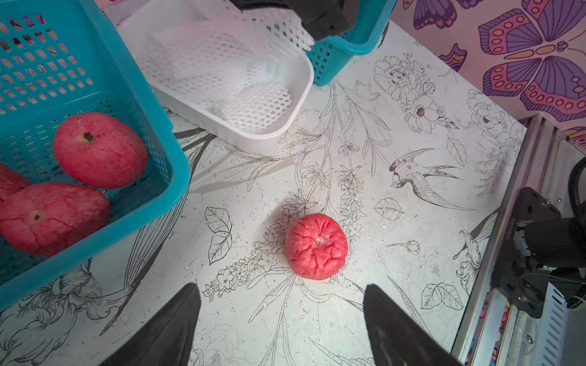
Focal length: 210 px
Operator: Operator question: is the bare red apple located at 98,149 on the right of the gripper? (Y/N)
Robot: N
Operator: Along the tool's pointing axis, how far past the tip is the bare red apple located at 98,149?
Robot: About 12.5 cm
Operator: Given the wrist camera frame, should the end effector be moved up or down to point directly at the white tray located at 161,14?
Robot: Up
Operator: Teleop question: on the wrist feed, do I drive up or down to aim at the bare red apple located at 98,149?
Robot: Up
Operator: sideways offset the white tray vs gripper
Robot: Left by 17.3 cm
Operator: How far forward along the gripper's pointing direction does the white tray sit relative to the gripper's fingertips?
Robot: About 29.9 cm
